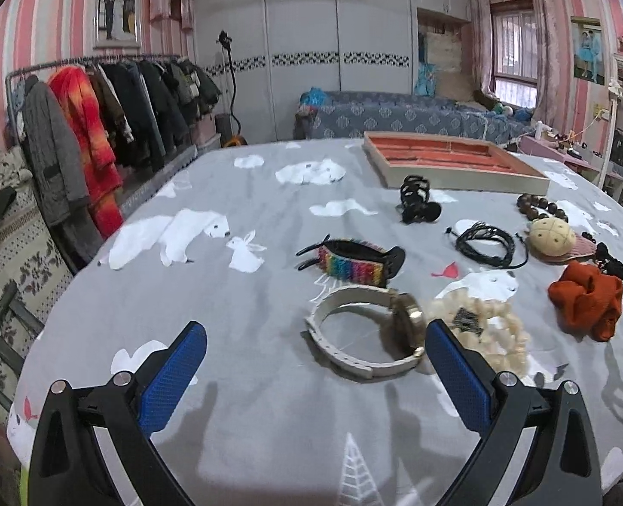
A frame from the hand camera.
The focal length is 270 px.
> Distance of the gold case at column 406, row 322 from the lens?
About 15.0 centimetres.
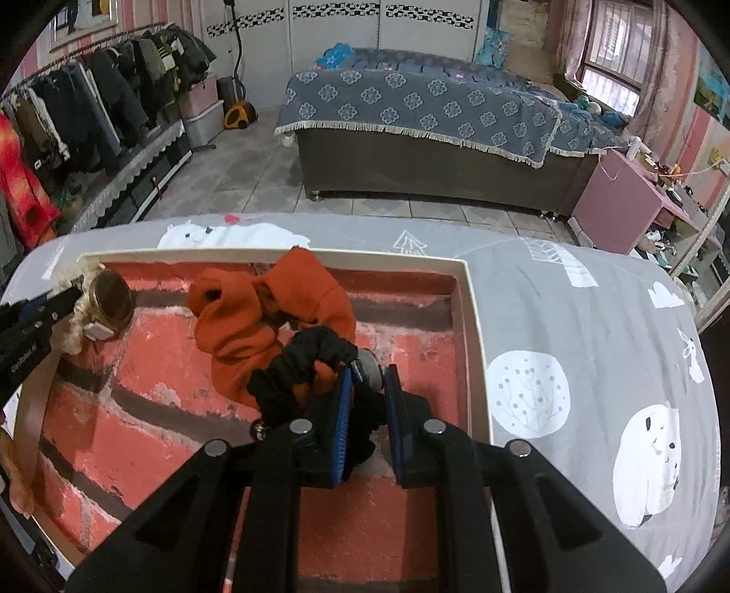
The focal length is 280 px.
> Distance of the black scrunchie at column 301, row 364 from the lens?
About 11.4 centimetres.
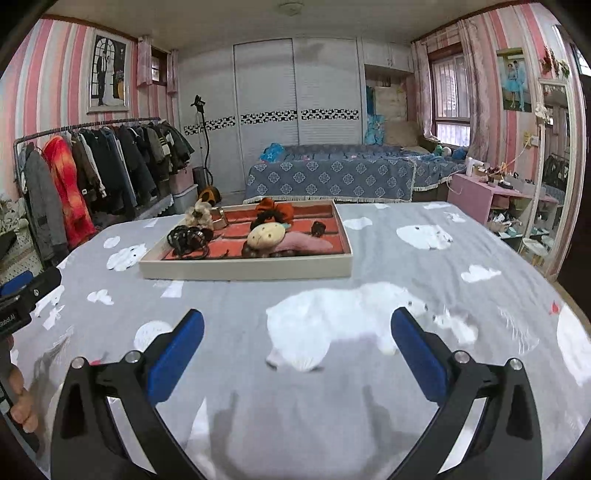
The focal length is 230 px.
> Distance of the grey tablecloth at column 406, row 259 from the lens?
About 31.6 centimetres.
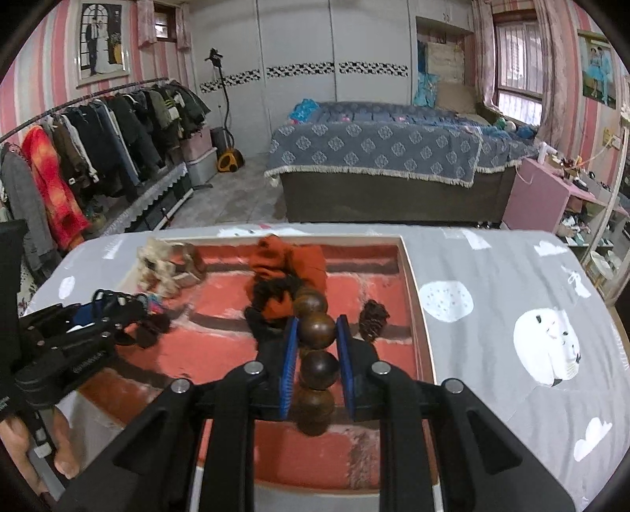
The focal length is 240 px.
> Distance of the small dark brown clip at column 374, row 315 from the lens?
About 19.8 centimetres.
